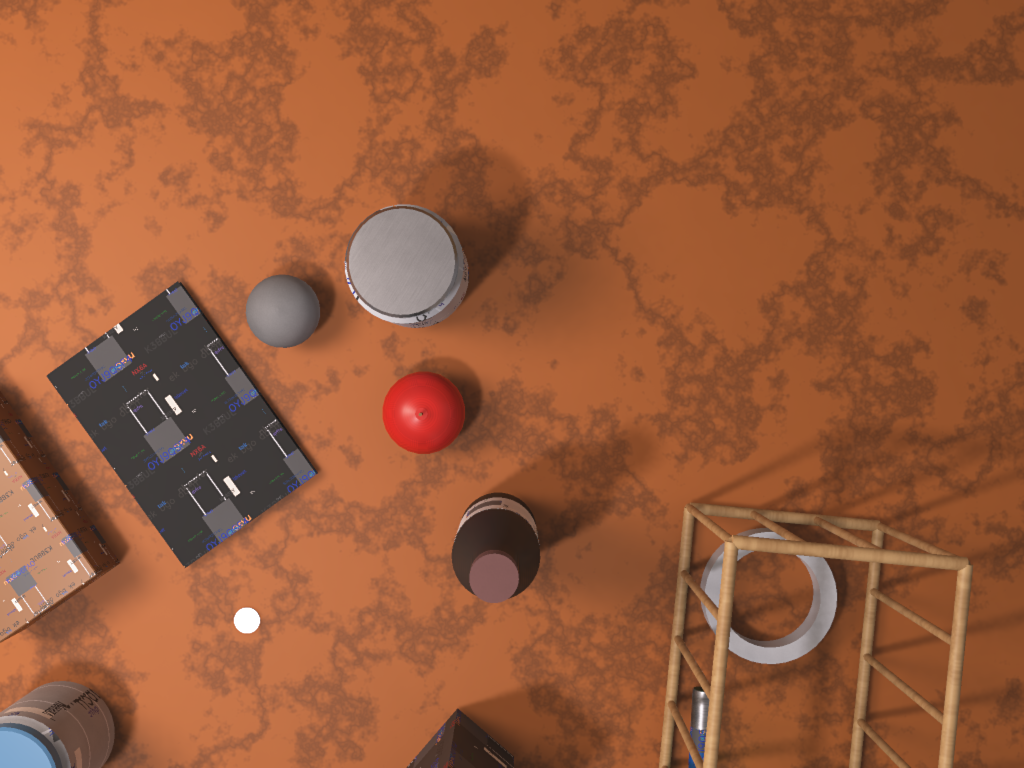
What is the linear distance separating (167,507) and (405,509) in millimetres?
183

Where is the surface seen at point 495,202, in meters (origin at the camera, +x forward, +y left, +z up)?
(1.029, 0.013, 0.141)

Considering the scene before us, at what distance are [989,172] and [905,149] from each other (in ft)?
0.222

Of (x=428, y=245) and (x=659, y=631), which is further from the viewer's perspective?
(x=659, y=631)

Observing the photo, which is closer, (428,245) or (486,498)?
(428,245)

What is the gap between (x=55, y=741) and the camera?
0.925 metres

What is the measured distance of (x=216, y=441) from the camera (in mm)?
1022

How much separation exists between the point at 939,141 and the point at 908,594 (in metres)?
0.353

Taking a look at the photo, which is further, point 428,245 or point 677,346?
point 677,346

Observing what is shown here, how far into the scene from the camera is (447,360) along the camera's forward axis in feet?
3.383

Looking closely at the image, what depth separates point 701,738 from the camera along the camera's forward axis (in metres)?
1.017

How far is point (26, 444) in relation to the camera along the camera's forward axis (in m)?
1.010

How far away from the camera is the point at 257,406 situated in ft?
3.351

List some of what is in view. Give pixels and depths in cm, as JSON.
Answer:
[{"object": "jar", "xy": [407, 266], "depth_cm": 89.6}]

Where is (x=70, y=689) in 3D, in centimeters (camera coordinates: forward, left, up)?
(101.0, 33.6, -23.3)

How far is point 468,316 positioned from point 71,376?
30.9cm

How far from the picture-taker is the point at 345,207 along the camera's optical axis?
3.378 ft

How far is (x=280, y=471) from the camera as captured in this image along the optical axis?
3.353 feet
